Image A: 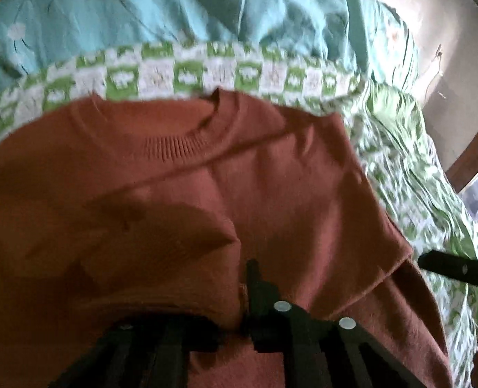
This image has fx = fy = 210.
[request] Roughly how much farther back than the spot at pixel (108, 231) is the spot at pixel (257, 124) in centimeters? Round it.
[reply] about 9 centimeters
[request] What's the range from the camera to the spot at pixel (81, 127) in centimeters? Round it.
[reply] about 14 centimeters
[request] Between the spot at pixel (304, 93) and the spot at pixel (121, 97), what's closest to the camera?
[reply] the spot at pixel (121, 97)
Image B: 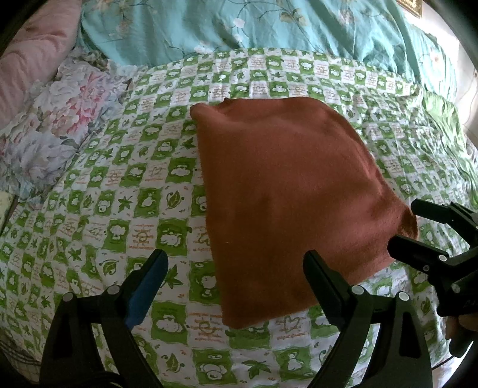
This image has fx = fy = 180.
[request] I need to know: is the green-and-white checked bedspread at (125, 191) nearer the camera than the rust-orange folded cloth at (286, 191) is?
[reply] no
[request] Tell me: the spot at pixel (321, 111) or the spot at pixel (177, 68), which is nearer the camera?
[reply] the spot at pixel (321, 111)
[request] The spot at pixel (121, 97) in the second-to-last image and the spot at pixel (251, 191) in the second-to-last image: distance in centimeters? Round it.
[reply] about 17 centimeters
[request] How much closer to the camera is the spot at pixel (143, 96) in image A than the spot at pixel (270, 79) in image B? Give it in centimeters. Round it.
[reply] 13 centimeters
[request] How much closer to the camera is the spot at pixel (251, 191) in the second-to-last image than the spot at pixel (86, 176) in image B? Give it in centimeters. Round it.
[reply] 7 centimeters
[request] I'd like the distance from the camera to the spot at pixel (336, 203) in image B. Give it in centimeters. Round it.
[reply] about 17 centimeters
